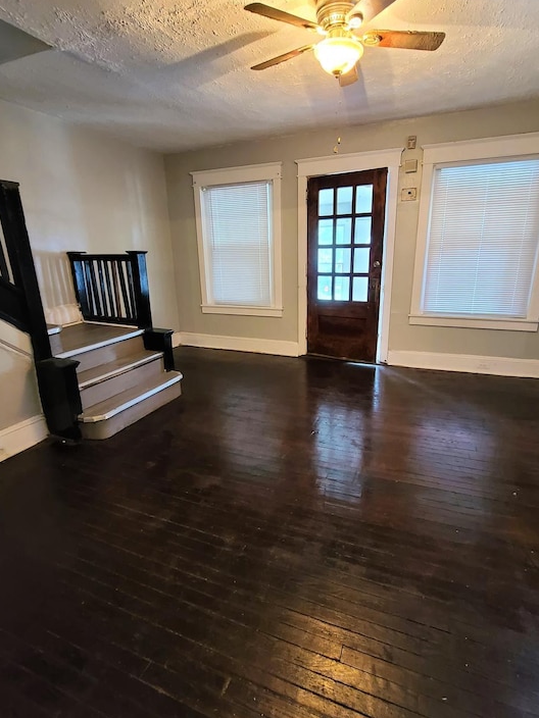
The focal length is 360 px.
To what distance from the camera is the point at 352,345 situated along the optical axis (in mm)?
4395

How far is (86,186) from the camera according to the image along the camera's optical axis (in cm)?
394

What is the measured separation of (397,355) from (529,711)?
3.43 m

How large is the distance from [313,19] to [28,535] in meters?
3.29

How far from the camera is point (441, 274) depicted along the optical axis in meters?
3.84

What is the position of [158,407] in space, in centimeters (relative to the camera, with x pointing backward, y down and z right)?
(-332, 44, -100)

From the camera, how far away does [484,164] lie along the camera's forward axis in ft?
11.3

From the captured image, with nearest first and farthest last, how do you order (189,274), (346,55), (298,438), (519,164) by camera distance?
1. (346,55)
2. (298,438)
3. (519,164)
4. (189,274)

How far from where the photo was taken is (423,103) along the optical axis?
317 centimetres

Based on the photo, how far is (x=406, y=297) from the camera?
4.03m

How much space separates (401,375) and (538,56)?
2778mm

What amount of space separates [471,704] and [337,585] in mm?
557

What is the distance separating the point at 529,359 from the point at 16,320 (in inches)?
185

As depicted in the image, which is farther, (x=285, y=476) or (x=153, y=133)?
(x=153, y=133)

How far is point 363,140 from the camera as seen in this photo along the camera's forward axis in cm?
380

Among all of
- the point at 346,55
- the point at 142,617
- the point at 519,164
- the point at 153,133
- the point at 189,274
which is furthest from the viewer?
the point at 189,274

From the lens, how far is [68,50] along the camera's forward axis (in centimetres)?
237

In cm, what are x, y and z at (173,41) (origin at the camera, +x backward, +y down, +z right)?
(-223, -197, -59)

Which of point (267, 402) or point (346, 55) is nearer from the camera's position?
point (346, 55)

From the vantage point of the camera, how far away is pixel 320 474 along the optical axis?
2.28 meters

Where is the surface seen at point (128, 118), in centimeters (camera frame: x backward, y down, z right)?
(-354, -235, -137)

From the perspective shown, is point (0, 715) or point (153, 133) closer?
point (0, 715)

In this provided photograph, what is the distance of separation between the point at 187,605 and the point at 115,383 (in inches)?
82.3
